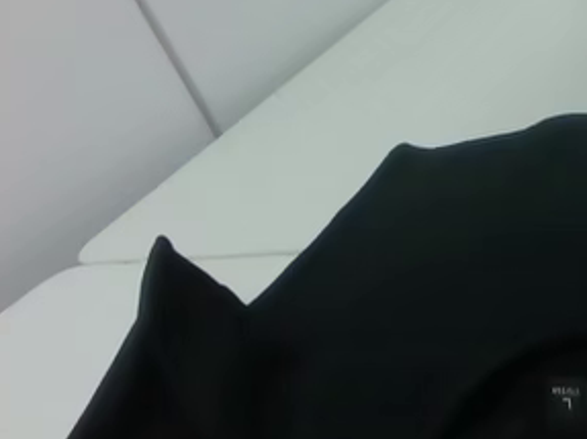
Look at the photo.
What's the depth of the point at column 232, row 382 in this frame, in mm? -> 552 mm
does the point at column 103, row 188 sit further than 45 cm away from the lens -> yes
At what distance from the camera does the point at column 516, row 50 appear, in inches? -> 32.6 in
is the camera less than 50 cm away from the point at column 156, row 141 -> no
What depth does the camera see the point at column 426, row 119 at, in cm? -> 79.8 cm
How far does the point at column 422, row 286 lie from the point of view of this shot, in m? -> 0.581 m
